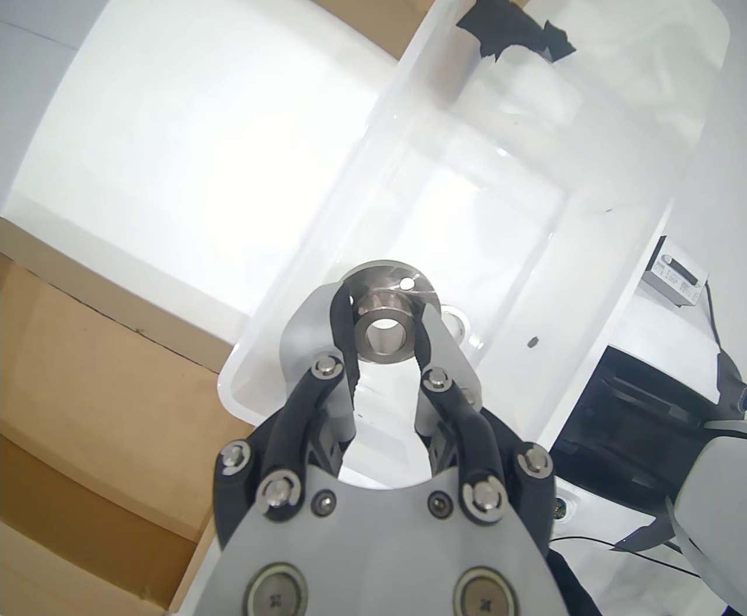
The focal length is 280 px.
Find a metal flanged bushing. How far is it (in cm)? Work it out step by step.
Position in the image: (387, 291)
Opposite edges: (386, 260), (404, 360)
Apparent span = √((404 − 386)² + (360 − 260)²) = 102 px
True span ≈ 5.0 cm
Depth = focal length × true span ÷ apparent span = 280 × 5.0 ÷ 102 = 13.7 cm
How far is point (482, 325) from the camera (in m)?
0.279
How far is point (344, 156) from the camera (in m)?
0.252
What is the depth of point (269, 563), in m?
0.051
